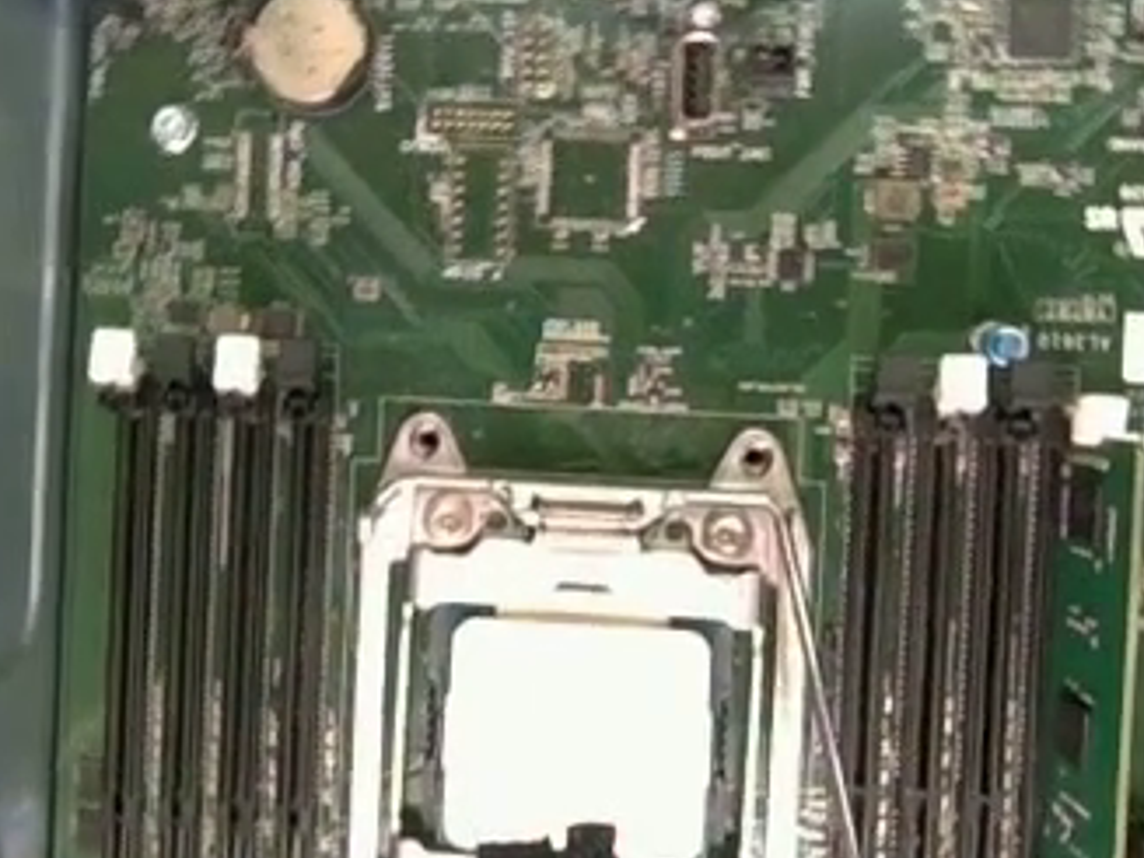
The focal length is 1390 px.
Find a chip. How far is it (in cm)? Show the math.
Pixel: (572, 740)
Edge pixels: (441, 731), (710, 749)
Span in the image = √((710 - 441)² + (749 - 731)²) = 270 px
True span ≈ 4.4 cm
Distance from the camera = focal length · true span / span in the image = 1390 · 4.4 / 270 = 22.7 cm
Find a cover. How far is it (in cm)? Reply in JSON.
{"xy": [565, 523], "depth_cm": 23.0}
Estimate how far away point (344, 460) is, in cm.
23.8
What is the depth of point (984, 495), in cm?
22.6
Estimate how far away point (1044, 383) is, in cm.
21.2
